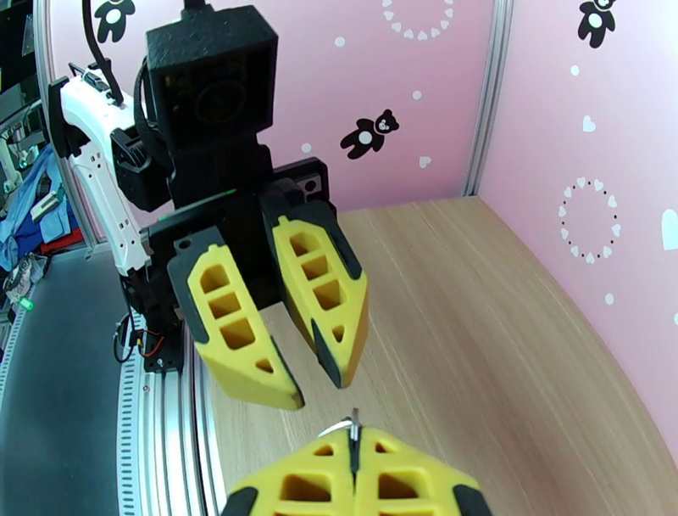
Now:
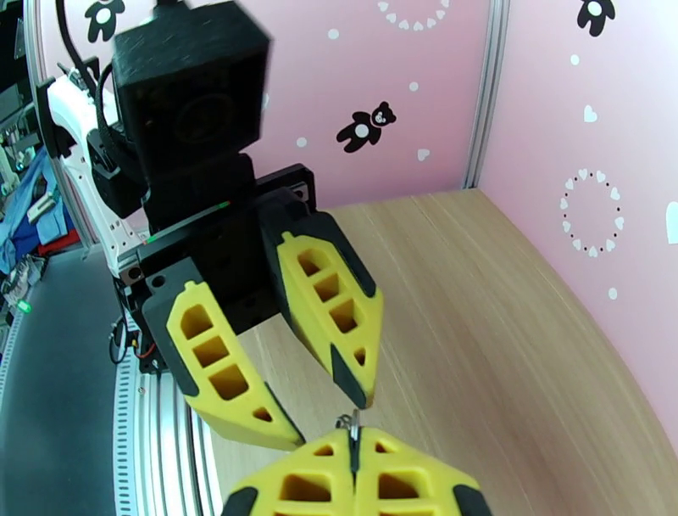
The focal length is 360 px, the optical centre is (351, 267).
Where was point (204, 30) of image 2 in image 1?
moved
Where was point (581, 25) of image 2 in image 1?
[582, 36]
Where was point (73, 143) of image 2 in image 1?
[86, 141]
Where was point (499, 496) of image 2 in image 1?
[499, 494]
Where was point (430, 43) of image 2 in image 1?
[433, 53]
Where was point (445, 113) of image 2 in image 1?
[447, 121]
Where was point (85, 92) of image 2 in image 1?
[103, 92]
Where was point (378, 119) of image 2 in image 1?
[381, 126]
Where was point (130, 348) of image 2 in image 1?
[135, 347]
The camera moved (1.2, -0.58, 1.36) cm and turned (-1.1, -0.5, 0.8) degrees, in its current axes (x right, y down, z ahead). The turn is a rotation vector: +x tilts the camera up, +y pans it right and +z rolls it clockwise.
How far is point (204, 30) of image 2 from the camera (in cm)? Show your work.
In image 1: it moved, so can't triangulate
Depth ~ 7.2 cm
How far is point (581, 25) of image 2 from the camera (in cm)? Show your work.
In image 1: (582, 36)
Lens distortion: too large to triangulate
Depth ~ 43.2 cm
